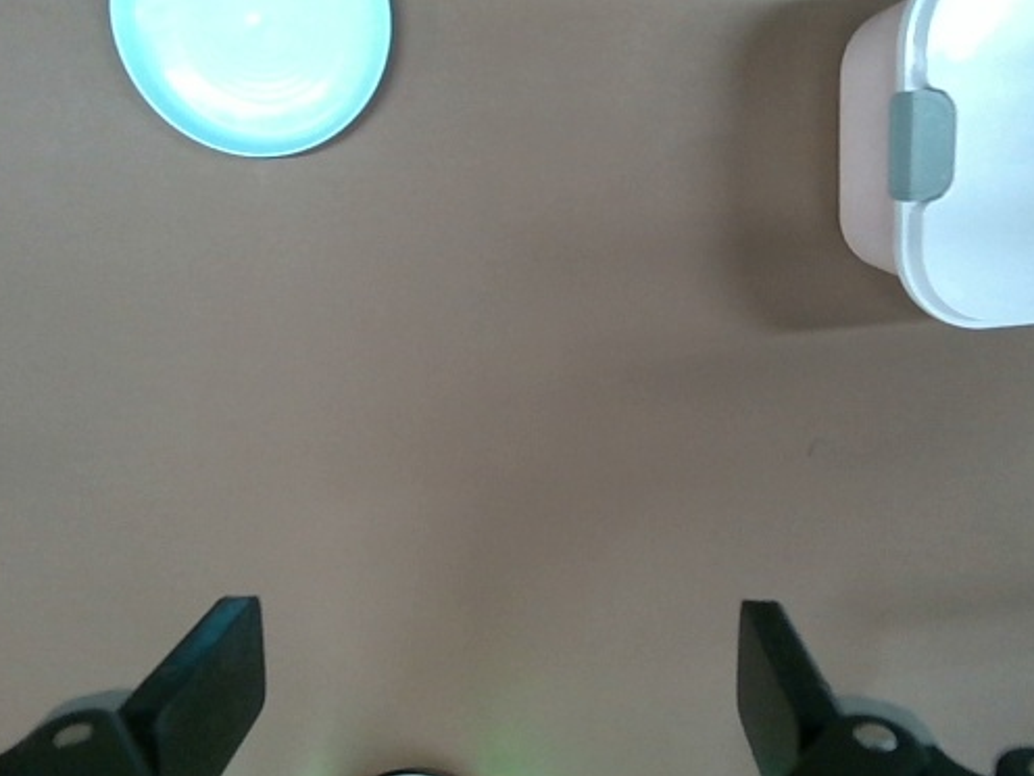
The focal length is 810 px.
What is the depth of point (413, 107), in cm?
59.0
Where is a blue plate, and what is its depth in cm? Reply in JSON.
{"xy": [249, 3], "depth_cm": 55.7}
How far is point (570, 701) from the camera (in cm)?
71.4
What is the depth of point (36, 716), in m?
0.66
